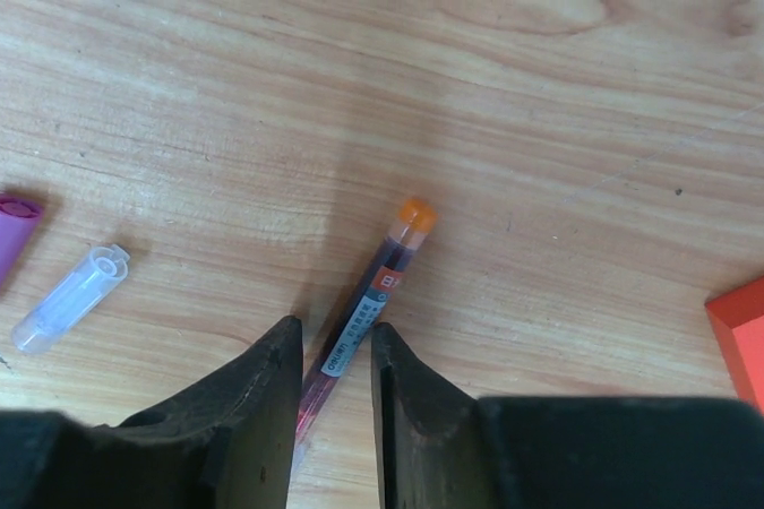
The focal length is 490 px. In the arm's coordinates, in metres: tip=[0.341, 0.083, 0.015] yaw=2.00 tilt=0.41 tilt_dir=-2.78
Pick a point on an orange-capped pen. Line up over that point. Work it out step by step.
Orange-capped pen: pixel (363, 309)
Where the gripper would land: (334, 327)
Error right in the picture: about 0.008 m
Error up in the picture: about 0.008 m
Picture right, in the arm's axes = (cos(yaw), sin(yaw)) = (cos(2.00), sin(2.00)) = (-0.416, 0.909)
Picture up, in the arm's axes = (-sin(yaw), cos(yaw)) = (-0.909, -0.416)
Move = error right * picture right + error up * picture up = 0.008 * (-0.416, 0.909) + 0.008 * (-0.909, -0.416) = (-0.011, 0.004) m
Target = tip + move = (0.341, 0.083) + (-0.011, 0.004) = (0.330, 0.087) m
Length of the move = sqrt((-0.011)^2 + 0.004^2) = 0.012 m
Lined up before the move (within 0.02 m)? 0.012 < 0.02, so yes
